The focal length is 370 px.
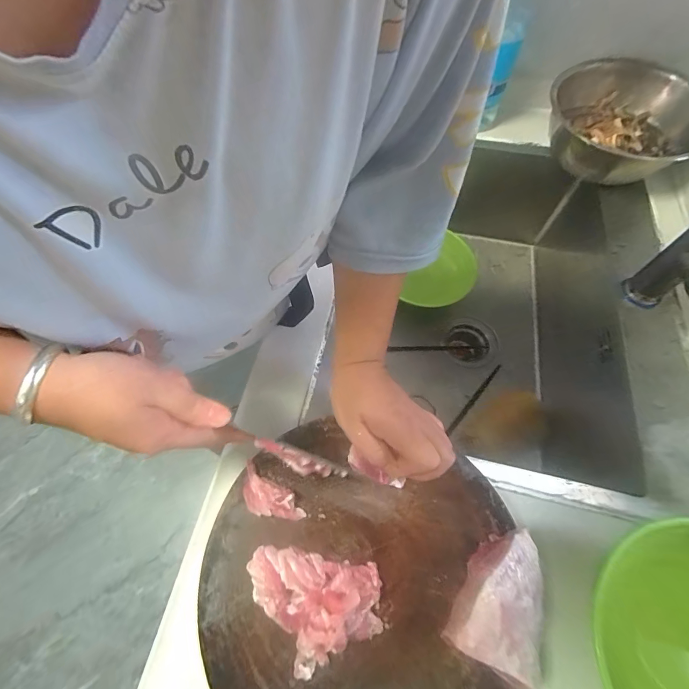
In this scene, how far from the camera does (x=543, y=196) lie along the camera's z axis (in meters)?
0.769

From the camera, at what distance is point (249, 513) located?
355 millimetres

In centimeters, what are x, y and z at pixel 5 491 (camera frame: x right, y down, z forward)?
(-105.0, 45.3, 109.3)

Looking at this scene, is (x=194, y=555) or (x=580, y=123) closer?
(x=194, y=555)

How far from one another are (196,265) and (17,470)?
1362 millimetres

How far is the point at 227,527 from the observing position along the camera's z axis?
347 mm

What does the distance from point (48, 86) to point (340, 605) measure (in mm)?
372

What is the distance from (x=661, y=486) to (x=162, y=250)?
52.4 cm

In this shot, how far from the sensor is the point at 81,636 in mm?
980

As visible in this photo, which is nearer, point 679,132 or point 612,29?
point 679,132

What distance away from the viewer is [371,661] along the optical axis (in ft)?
1.019

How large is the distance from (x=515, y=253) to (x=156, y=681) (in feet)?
2.922

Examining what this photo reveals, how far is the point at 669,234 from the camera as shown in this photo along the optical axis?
579mm

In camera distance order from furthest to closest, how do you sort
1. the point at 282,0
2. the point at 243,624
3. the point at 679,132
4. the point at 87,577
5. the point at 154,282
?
the point at 87,577
the point at 679,132
the point at 243,624
the point at 154,282
the point at 282,0

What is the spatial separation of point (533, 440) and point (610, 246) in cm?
31.5

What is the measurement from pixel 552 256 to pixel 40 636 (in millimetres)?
1566

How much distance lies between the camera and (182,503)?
115.1cm

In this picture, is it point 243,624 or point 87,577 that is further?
point 87,577

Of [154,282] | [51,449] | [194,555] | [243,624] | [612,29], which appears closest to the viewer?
[154,282]

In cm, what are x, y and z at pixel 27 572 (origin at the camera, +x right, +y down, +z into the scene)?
(-89.4, 63.8, 100.7)

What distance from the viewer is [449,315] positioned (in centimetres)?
79.8

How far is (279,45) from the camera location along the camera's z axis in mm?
156

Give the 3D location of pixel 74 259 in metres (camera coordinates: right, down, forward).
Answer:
(-0.153, -0.048, 0.199)
